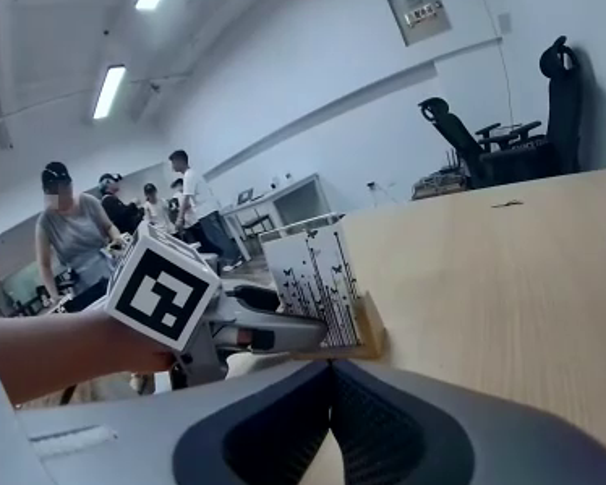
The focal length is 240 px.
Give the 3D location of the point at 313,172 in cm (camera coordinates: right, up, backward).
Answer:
(12.5, 89.2, -305.8)

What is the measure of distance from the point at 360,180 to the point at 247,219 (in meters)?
1.957

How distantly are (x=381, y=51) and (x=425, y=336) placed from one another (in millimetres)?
2556

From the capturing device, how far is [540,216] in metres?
0.271

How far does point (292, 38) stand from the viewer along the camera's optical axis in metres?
2.210

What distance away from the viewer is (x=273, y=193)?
253.0 cm

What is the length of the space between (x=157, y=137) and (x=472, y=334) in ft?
18.008

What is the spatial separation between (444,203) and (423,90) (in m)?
2.107

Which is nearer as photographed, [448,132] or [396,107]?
[448,132]

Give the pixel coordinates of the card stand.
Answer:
(316, 270)

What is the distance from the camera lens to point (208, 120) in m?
3.489

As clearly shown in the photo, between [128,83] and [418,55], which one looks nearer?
[418,55]

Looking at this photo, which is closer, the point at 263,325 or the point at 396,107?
the point at 263,325

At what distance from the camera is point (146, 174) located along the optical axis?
4.309 m

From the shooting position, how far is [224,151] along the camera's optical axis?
3635 mm

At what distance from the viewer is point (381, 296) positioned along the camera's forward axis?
30.3cm

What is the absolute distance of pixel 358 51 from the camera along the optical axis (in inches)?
77.00

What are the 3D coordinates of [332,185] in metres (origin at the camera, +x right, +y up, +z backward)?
(0.368, 0.713, -2.998)
